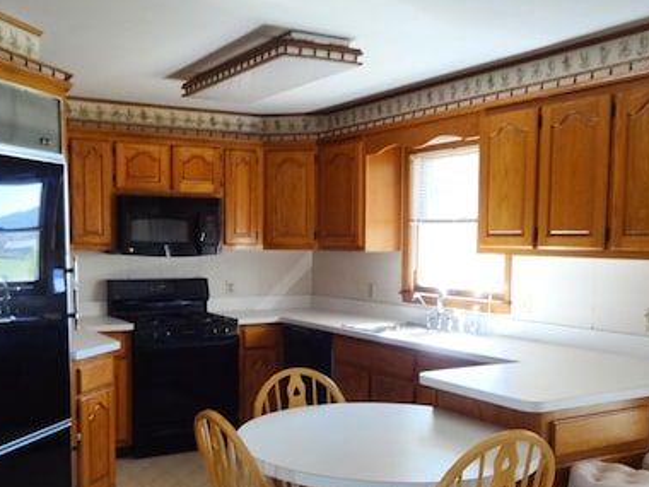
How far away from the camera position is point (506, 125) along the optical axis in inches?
145

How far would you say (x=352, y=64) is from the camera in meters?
3.37

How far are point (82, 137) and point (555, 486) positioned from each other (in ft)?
11.9

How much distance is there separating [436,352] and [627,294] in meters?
0.95

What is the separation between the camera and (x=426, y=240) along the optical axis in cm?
470

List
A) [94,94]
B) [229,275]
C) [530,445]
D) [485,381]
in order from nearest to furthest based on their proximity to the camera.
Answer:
[530,445], [485,381], [94,94], [229,275]

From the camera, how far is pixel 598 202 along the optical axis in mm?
3206

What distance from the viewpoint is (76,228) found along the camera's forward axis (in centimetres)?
465

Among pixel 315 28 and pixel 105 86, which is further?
pixel 105 86

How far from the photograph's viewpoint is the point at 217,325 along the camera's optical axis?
4.75 m

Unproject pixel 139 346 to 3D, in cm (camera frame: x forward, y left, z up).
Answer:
(445, 118, -66)

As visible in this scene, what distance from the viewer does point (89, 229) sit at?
4.71m

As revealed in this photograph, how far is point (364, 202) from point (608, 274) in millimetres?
1762

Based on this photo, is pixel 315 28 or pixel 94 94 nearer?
pixel 315 28

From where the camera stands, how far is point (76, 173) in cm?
466

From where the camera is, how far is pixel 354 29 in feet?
10.5

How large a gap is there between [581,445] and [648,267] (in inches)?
44.7

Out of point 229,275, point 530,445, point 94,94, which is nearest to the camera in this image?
point 530,445

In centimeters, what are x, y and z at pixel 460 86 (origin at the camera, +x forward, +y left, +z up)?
(413, -76, 88)

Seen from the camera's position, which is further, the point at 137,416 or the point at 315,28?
the point at 137,416

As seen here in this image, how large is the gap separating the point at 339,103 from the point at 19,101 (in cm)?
241

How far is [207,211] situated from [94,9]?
2.27 metres

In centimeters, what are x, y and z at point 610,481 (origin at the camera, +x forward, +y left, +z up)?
(232, -95, -79)
